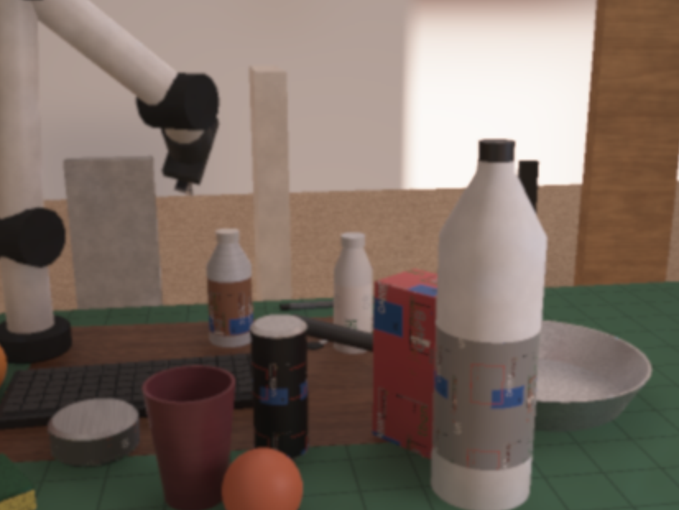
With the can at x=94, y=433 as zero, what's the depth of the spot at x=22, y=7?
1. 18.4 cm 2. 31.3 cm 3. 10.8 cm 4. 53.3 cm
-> 1.
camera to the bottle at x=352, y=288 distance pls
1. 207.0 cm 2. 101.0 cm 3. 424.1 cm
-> 2.
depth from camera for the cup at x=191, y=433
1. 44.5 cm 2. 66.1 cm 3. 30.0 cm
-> 2.
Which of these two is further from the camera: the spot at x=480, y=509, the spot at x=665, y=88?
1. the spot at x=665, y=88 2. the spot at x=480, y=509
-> 1.
